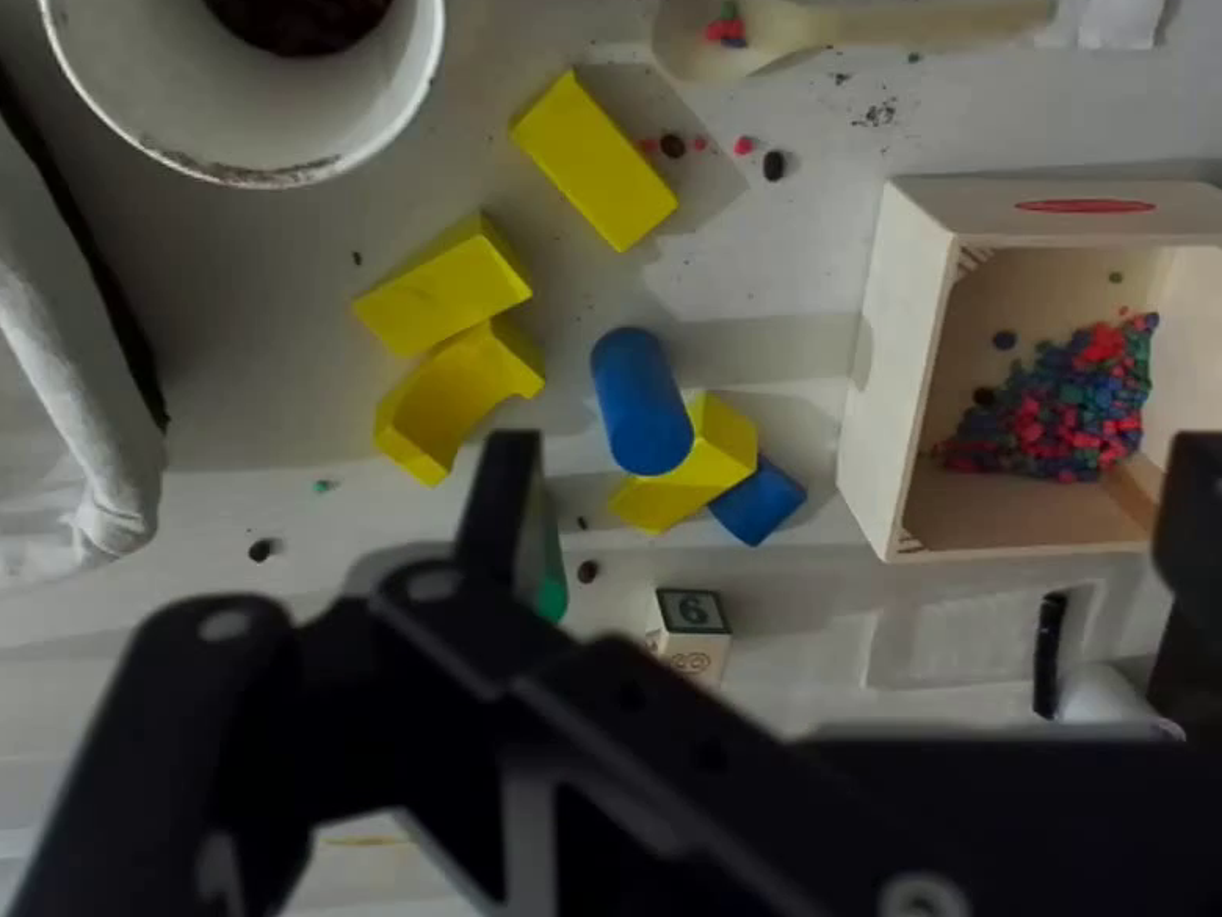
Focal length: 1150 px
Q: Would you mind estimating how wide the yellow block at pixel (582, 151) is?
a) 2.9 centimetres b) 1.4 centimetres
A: a
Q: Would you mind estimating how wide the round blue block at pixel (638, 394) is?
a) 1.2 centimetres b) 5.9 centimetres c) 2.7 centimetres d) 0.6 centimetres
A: c
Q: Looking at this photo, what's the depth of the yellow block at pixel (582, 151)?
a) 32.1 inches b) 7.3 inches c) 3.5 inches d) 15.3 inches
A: d
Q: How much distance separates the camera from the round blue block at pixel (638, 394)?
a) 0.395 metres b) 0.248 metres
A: a
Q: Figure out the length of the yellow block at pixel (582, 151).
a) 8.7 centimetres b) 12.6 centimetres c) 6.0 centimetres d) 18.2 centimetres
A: c
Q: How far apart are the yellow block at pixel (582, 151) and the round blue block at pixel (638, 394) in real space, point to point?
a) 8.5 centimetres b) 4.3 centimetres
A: a
